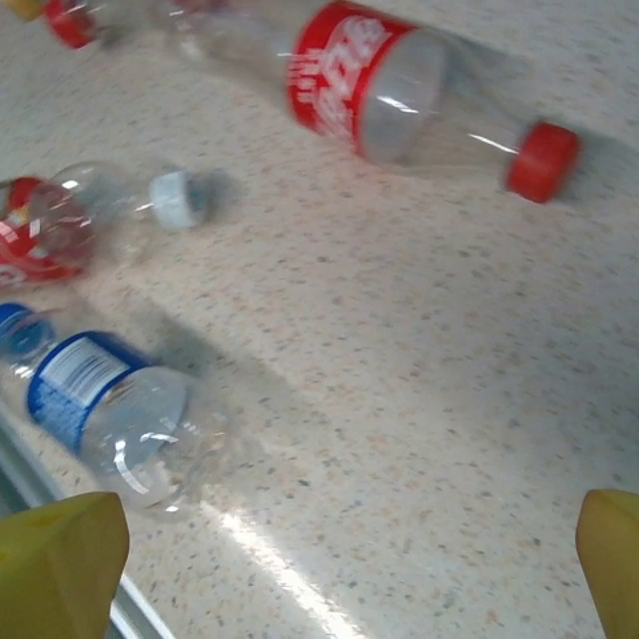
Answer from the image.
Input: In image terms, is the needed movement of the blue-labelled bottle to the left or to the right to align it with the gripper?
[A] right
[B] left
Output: A
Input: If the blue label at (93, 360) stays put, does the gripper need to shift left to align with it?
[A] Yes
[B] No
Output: A
